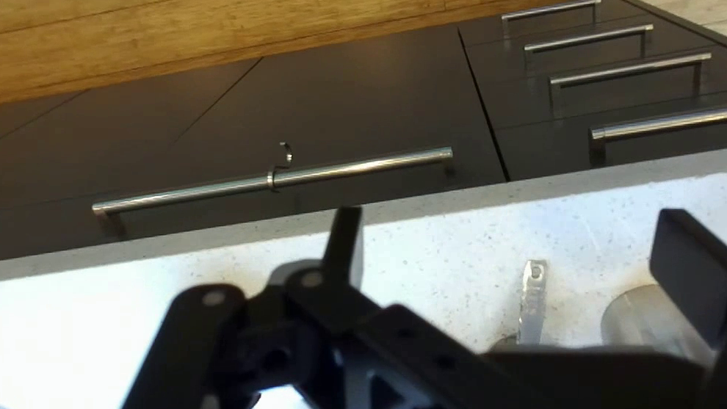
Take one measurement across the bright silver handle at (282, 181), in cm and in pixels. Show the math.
Physical span ≈ 33.2 cm
Endpoints: (98, 218), (452, 148)
Apparent span = √((452 − 98)² + (218 − 148)²) = 361 px
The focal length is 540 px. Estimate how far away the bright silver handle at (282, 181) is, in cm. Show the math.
Depth = focal length × physical span / apparent span = 540 × 33.2 / 361 = 49.7 cm
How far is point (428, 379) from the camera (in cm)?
8.1
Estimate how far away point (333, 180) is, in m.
0.486
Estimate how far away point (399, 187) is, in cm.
47.2
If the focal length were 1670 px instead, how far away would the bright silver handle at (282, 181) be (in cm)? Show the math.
Depth = focal length × physical span / apparent span = 1670 × 33.2 / 361 = 153.6 cm
